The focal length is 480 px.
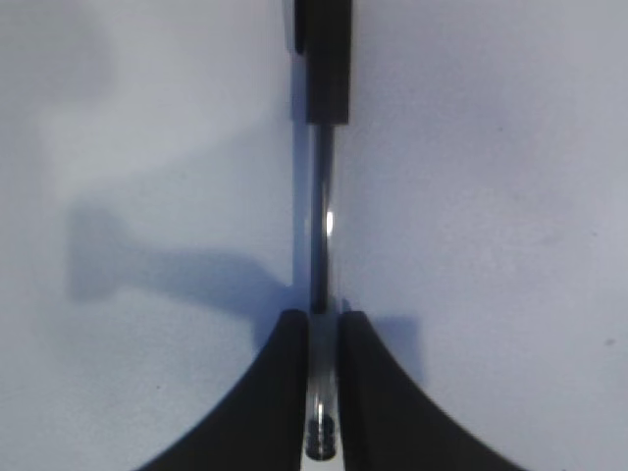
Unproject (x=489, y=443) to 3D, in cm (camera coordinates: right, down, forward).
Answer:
(4.8, 6.1, 13.3)

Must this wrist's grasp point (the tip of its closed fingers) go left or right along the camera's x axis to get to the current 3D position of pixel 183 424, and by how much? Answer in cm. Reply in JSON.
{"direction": "left", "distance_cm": 3.6}

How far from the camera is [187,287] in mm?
121

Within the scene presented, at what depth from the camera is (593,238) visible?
0.421 ft

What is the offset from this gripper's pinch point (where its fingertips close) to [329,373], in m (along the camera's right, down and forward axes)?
(0.001, 0.007, 0.002)

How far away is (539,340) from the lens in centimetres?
13.1

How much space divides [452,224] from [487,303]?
24mm

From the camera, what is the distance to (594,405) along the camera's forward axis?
0.442ft

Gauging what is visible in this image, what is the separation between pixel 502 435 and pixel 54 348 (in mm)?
120

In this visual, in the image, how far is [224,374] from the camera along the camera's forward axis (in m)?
0.124

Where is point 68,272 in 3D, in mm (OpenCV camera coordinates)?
(-60, 13, 118)

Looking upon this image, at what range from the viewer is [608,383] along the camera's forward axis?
134 mm

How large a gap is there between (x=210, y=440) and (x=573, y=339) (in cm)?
10.6

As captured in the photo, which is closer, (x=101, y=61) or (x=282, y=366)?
(x=282, y=366)

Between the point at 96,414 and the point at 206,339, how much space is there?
0.033m

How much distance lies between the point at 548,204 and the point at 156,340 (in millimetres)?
106

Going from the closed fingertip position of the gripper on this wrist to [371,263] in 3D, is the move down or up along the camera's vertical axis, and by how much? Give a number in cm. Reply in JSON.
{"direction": "up", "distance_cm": 2.0}

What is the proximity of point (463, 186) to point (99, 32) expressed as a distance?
0.095 m

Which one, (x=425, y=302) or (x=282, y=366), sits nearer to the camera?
(x=282, y=366)

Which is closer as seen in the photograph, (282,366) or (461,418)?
(282,366)

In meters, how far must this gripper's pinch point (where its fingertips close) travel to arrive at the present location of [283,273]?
0.021

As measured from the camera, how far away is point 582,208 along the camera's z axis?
0.127m

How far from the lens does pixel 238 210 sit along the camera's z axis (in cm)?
11.9

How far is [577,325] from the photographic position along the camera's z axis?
0.431 feet

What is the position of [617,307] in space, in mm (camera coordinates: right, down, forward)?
(82, 24, 132)
